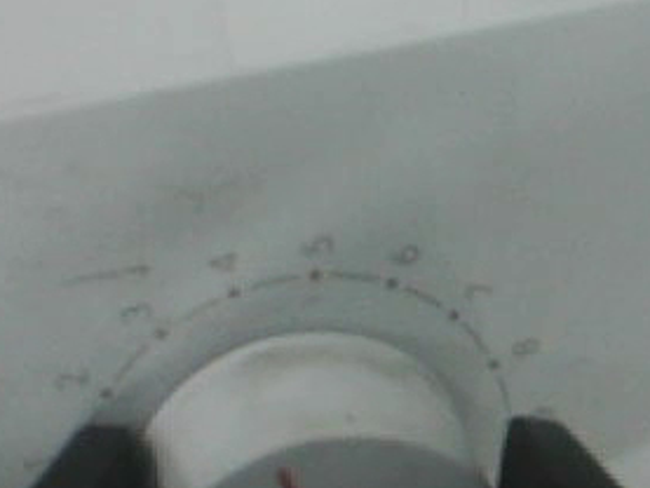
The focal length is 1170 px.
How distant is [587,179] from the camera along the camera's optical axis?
0.395 feet

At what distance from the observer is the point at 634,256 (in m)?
0.13

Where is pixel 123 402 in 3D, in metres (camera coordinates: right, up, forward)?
(-0.020, -0.016, 0.119)

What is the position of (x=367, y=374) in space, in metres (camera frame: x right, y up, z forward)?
(0.004, -0.013, 0.114)

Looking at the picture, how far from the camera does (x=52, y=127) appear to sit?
106mm

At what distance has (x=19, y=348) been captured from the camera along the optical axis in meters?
0.11

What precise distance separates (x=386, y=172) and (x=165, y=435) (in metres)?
0.03

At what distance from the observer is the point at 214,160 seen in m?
0.11

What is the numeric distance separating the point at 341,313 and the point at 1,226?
0.115 feet

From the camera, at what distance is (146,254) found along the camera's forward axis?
0.11 m

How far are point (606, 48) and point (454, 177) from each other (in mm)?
19

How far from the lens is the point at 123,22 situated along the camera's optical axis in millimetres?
123

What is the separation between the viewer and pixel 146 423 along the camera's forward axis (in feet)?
0.40

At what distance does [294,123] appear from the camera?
0.363 feet

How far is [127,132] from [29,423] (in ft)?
0.11

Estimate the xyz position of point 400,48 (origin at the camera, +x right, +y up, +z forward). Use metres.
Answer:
(0.007, 0.019, 0.110)

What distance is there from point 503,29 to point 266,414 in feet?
0.14

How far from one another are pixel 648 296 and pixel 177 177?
2.11 inches
